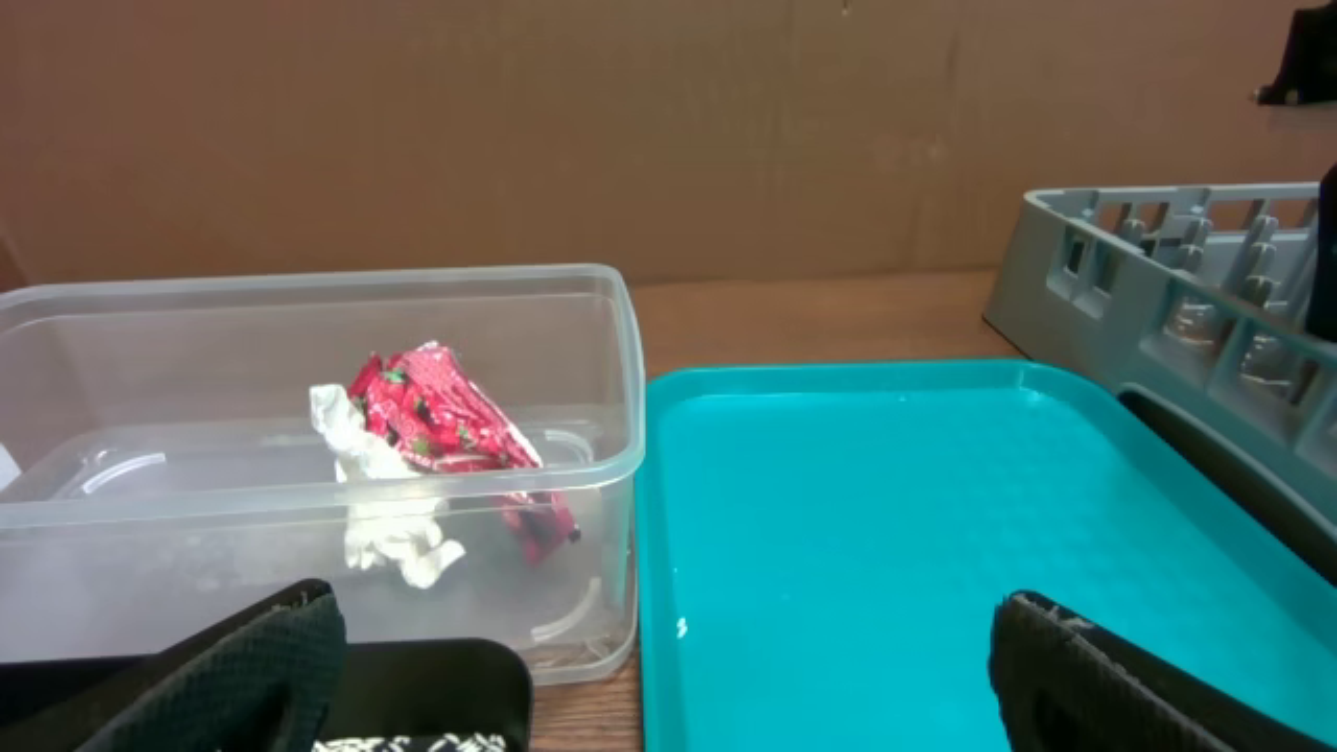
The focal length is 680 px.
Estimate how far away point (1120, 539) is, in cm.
33.3
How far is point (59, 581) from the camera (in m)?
0.22
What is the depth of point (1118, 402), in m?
0.41
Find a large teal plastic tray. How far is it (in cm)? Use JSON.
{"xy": [870, 494], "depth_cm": 36.4}
